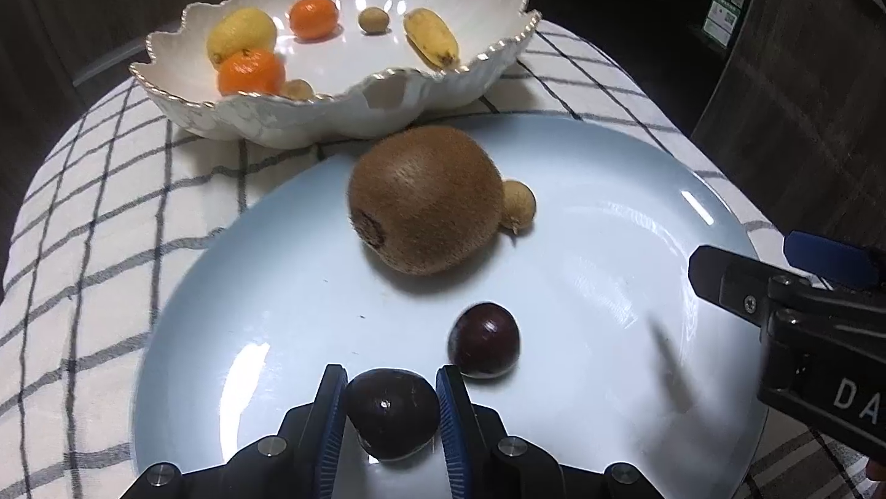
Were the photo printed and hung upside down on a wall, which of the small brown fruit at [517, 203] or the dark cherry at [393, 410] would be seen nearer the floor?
the small brown fruit
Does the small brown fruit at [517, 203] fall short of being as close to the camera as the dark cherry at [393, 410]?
yes
